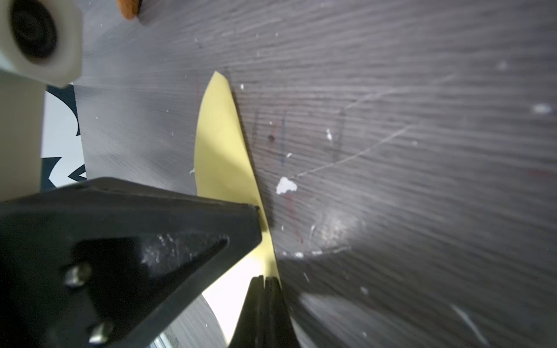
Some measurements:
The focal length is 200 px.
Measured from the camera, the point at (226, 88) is 0.099 meters away.
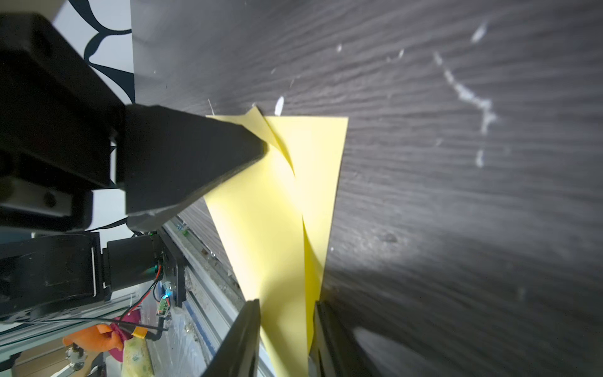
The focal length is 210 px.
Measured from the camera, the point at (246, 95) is 0.131 meters away.
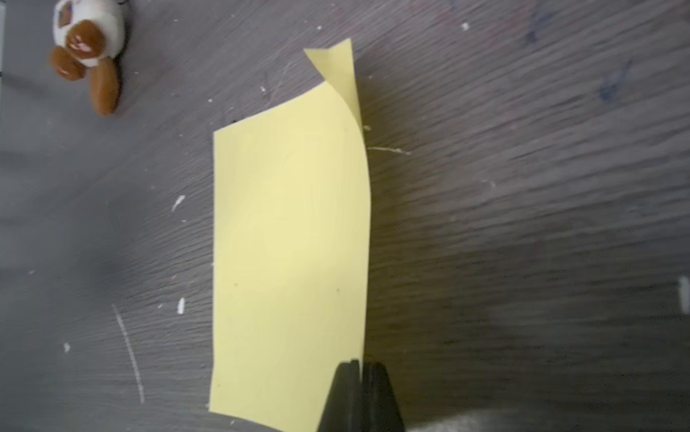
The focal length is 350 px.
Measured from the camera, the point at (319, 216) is 0.153 meters away.
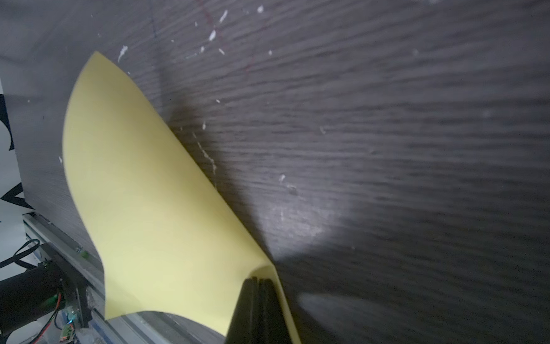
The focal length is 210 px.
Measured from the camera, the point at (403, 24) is 0.058 meters away.
